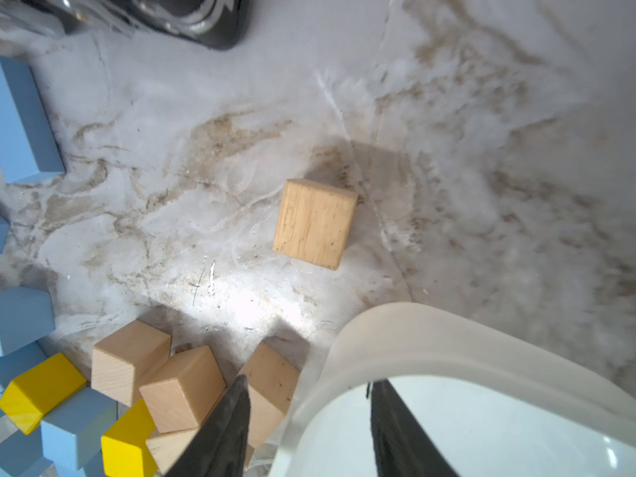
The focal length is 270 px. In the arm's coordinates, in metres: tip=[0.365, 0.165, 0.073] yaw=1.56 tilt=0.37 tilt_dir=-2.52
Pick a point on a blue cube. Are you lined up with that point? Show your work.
Blue cube: pixel (7, 318)
Spot straight below the gripper: (334, 318)
Offset right in the image ≈ -0.206 m
Offset up in the image ≈ -0.012 m
Image right, in the arm's axes = (cos(yaw), sin(yaw)) = (cos(1.56), sin(1.56)) = (0.011, 1.000)
Image up, in the arm's axes = (-sin(yaw), cos(yaw)) = (-1.000, 0.011)
Move = offset right * image right + offset up * image up = -0.206 * (0.011, 1.000) + (-0.012) * (-1.000, 0.011) = (0.010, -0.206) m
Target = tip + move = (0.365, 0.165) + (0.010, -0.206) = (0.375, -0.041) m
Distance to move = sqrt(0.010^2 + (-0.206)^2) = 0.206 m
Lined up (within 0.02 m)? 0.206 >= 0.02, so no
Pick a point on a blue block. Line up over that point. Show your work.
Blue block: pixel (2, 85)
Spot straight below the gripper: (334, 318)
Offset right in the image ≈ -0.183 m
Offset up in the image ≈ 0.117 m
Image right, in the arm's axes = (cos(yaw), sin(yaw)) = (cos(1.56), sin(1.56)) = (0.011, 1.000)
Image up, in the arm's axes = (-sin(yaw), cos(yaw)) = (-1.000, 0.011)
Move = offset right * image right + offset up * image up = -0.183 * (0.011, 1.000) + 0.117 * (-1.000, 0.011) = (-0.119, -0.182) m
Target = tip + move = (0.365, 0.165) + (-0.119, -0.182) = (0.246, -0.017) m
Distance to move = sqrt((-0.119)^2 + (-0.182)^2) = 0.217 m
Lined up to begin with (within 0.02 m)? 0.217 >= 0.02, so no
